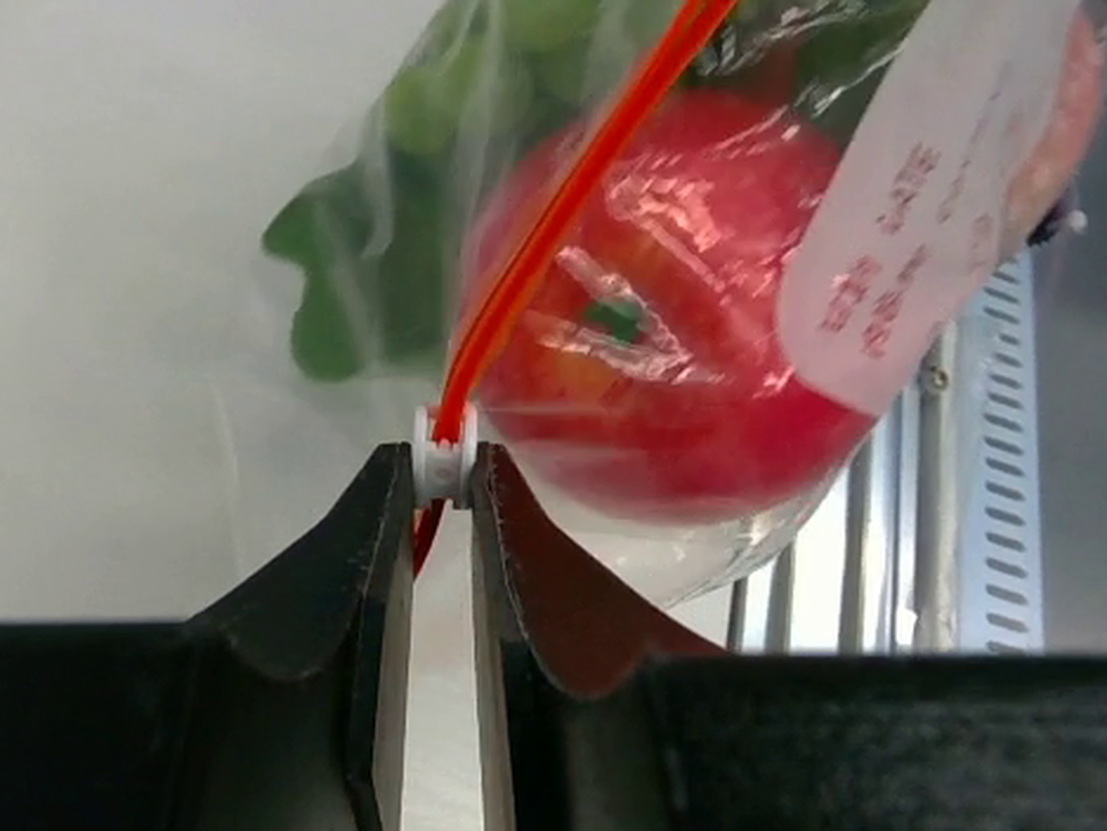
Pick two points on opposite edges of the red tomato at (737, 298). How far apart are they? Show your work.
Physical span: about 6.5 cm
Opposite edges: (610, 513), (830, 144)
Apparent span = sqrt((830 - 610)^2 + (513 - 144)^2) = 430 px
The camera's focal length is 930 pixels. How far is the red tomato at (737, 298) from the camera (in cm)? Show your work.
Distance = focal length * physical span / apparent span = 930 * 6.5 / 430 = 14.1 cm
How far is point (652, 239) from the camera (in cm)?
13.5
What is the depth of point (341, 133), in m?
0.370
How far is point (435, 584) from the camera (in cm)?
31.7
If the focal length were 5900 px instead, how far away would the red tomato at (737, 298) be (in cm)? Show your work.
Distance = focal length * physical span / apparent span = 5900 * 6.5 / 430 = 89.2 cm
